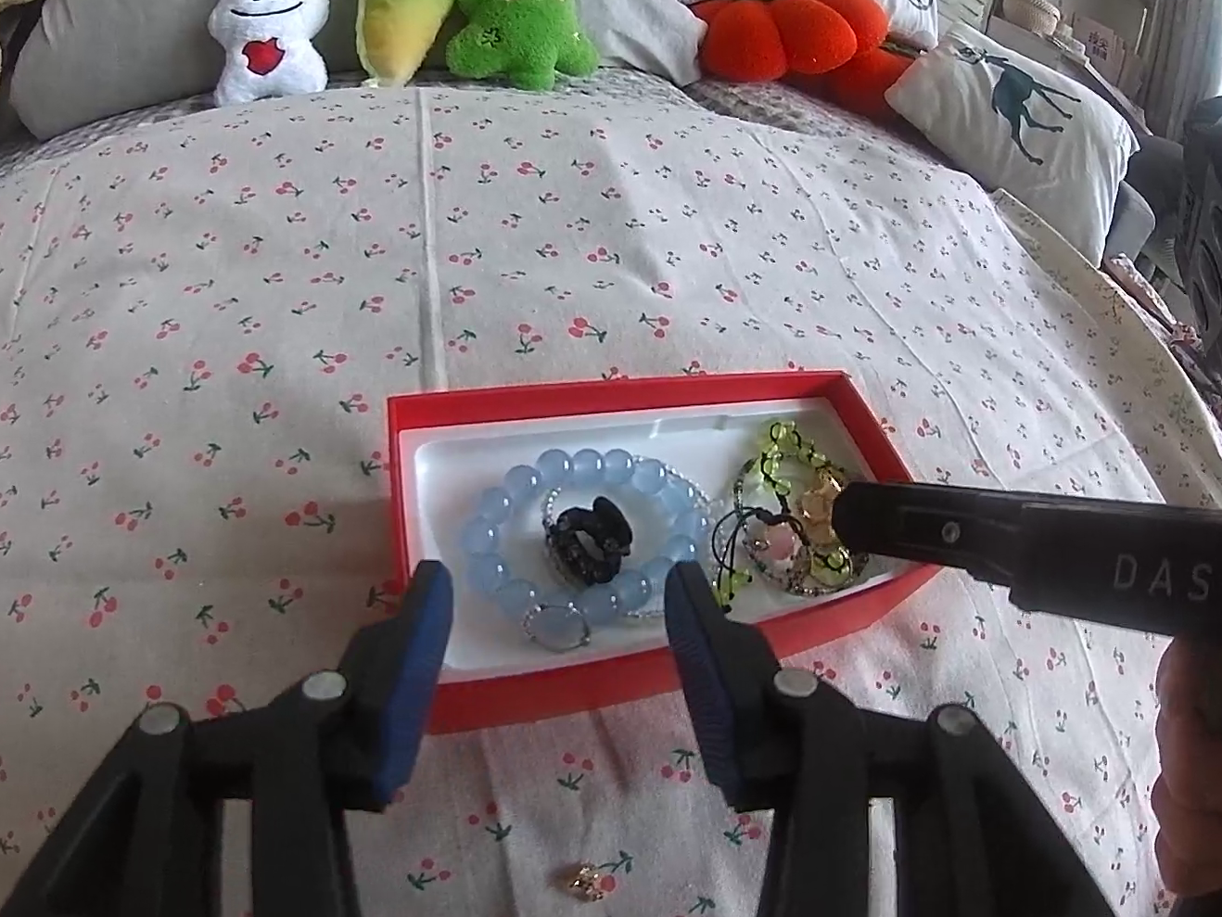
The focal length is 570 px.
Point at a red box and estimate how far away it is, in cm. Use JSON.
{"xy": [409, 445], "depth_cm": 17.3}
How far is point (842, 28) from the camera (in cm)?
55.5
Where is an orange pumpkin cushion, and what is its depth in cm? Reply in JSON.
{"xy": [794, 23], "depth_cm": 57.3}
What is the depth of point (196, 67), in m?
0.419
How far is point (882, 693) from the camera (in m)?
0.175
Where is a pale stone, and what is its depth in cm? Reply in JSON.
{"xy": [557, 628], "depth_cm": 14.5}
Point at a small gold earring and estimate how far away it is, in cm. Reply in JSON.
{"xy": [587, 881], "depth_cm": 13.0}
